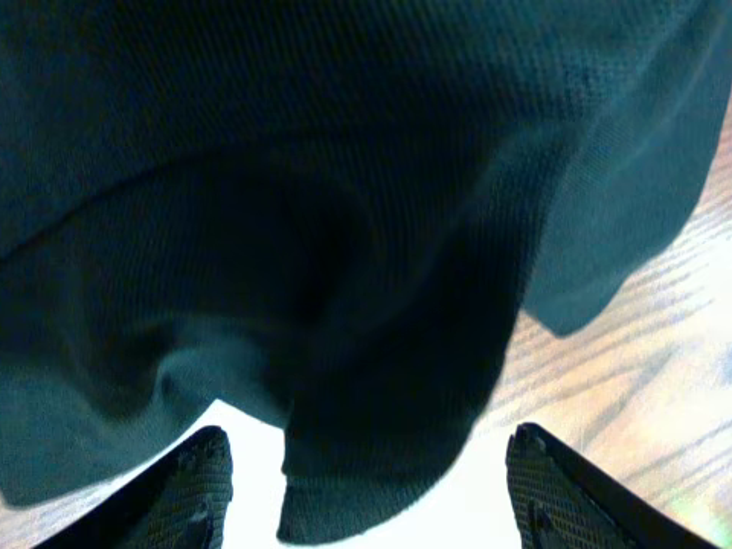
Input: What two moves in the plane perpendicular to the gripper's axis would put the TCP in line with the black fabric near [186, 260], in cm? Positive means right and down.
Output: -3.4, -3.3
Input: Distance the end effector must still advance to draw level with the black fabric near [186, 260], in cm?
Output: 1.5
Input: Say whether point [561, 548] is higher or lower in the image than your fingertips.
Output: lower
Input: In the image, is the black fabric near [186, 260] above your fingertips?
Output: yes
